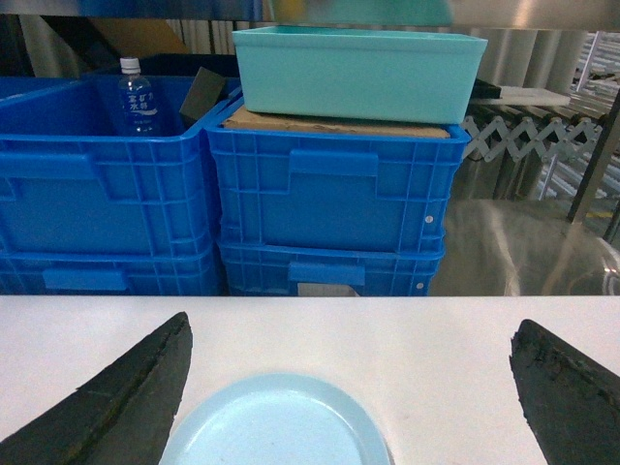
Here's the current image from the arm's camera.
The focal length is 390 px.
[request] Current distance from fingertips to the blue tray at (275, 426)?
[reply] It's 297 mm.
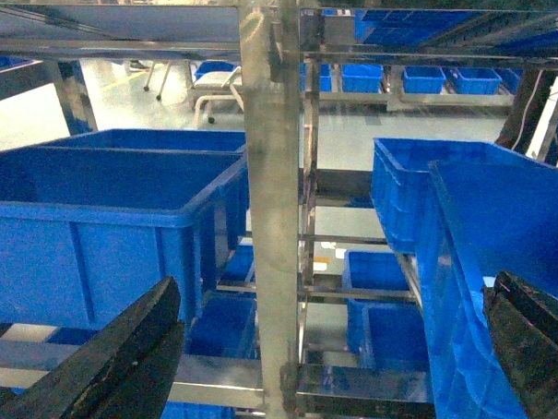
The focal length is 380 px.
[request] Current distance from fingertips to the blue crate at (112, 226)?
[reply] It's 380 mm.
